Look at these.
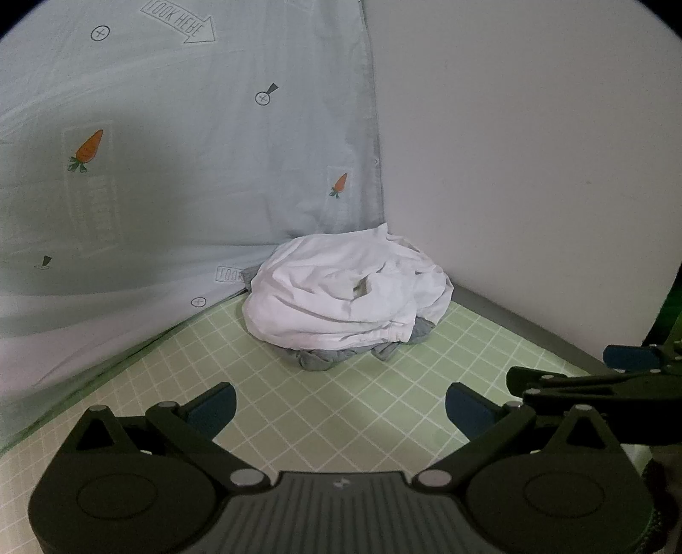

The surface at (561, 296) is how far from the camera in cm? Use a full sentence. The distance between the lens and the surface at (561, 296) is 46.8 cm.
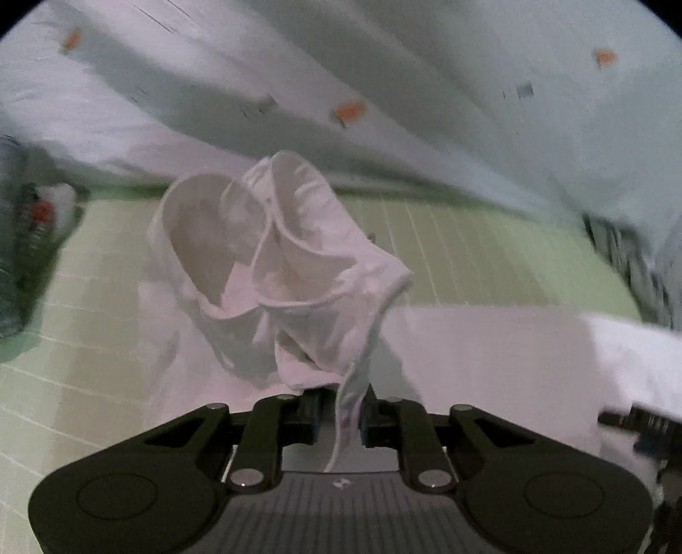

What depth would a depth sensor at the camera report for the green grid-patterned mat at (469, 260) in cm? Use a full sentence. The scene depth at the green grid-patterned mat at (469, 260) is 40.3 cm.
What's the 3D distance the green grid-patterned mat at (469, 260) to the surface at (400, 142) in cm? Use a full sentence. The 3D distance between the green grid-patterned mat at (469, 260) and the surface at (400, 142) comes to 20.5 cm.
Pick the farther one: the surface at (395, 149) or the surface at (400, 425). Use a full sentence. Checking the surface at (395, 149) against the surface at (400, 425), the farther from the camera turns out to be the surface at (395, 149).
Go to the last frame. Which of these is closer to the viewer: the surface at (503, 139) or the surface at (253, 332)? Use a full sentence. Between the surface at (503, 139) and the surface at (253, 332), the one more in the foreground is the surface at (253, 332).
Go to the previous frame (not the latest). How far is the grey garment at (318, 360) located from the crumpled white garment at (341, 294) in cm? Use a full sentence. The vector from the grey garment at (318, 360) to the crumpled white garment at (341, 294) has a length of 11.0 cm.
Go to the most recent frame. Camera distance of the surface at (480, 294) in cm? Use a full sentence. The scene depth at the surface at (480, 294) is 36.4 cm.
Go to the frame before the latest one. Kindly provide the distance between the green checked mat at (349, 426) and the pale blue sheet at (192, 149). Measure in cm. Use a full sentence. Taking depth into account, the green checked mat at (349, 426) and the pale blue sheet at (192, 149) are 49.9 cm apart.
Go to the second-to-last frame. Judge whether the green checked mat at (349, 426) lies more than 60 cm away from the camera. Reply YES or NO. NO
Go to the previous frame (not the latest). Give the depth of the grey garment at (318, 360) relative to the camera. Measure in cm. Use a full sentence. Seen from the camera, the grey garment at (318, 360) lies at a depth of 49.6 cm.
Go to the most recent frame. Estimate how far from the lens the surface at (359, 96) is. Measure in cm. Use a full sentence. The image puts the surface at (359, 96) at a depth of 38.4 cm.
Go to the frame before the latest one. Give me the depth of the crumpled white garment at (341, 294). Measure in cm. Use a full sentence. The distance between the lens and the crumpled white garment at (341, 294) is 49.4 cm.
